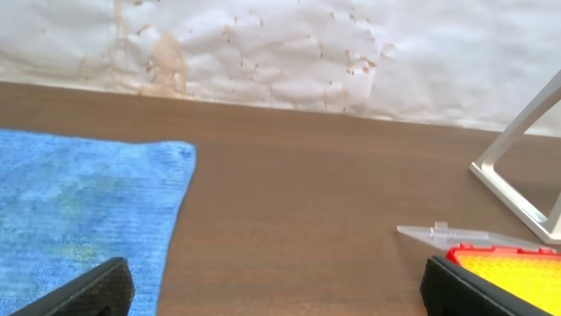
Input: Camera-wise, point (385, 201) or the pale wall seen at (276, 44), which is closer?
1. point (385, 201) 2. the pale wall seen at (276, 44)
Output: 1
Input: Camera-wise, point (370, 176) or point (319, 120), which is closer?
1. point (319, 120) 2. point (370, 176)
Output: 2
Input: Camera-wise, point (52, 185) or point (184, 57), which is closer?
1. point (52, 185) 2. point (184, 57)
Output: 1
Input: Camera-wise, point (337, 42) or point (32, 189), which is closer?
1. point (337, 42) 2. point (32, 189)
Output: 2
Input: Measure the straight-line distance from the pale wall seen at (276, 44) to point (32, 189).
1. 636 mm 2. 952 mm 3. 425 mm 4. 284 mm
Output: 3
